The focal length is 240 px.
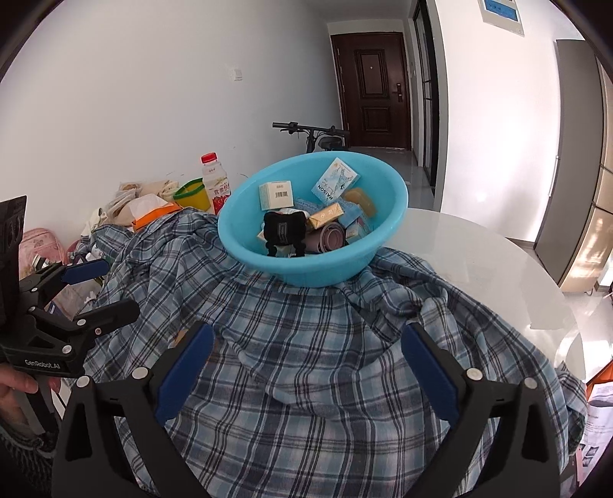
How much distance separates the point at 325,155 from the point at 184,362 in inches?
18.10

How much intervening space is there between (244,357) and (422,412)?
225 mm

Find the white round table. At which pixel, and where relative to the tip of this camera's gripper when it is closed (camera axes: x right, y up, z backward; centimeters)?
(479, 268), offset (32.6, 1.5, -22.5)

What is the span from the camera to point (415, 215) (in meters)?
0.522

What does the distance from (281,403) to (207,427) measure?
0.316ft

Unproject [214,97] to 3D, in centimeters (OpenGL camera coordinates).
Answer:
(-49.4, 86.9, -99.7)

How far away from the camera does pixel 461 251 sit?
0.398 m

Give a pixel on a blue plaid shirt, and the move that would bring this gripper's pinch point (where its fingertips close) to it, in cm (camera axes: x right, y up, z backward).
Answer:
[307, 318], offset (0.1, -5.3, -20.7)

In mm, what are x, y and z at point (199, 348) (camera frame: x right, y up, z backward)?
(-48, -41, -93)

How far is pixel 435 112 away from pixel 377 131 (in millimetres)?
1887

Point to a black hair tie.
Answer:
(286, 230)

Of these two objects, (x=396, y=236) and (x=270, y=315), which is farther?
(x=396, y=236)

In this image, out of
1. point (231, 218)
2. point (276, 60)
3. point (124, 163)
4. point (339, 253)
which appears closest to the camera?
point (339, 253)

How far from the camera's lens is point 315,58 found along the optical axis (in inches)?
86.74

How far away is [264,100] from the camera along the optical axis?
56.71 inches

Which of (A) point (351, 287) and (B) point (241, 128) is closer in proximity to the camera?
(A) point (351, 287)

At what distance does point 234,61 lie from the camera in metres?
1.036

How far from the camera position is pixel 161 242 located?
0.438 m

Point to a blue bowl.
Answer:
(307, 274)

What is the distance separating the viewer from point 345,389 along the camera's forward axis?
243 mm

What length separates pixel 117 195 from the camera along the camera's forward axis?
60.3 cm
